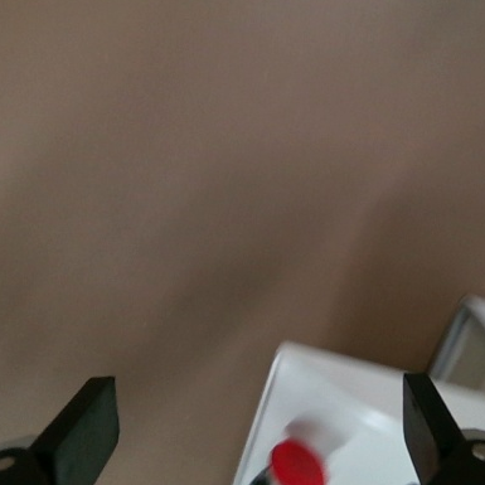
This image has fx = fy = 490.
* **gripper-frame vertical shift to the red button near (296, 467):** down 0.112m
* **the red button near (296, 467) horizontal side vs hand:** right
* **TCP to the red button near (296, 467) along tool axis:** 0.116m
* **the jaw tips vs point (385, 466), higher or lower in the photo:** higher
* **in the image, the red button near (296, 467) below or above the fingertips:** below
